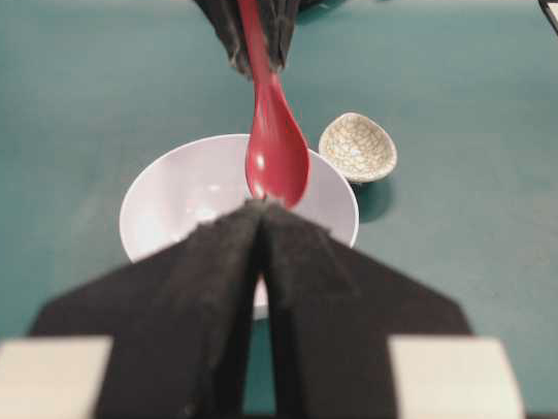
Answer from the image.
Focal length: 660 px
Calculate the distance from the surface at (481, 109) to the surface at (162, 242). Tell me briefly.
approx 295 millimeters

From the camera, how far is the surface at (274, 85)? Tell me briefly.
220 millimeters from the camera.

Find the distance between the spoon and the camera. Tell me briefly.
Somewhere near 235 millimeters.

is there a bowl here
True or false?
true

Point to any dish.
(358, 147)

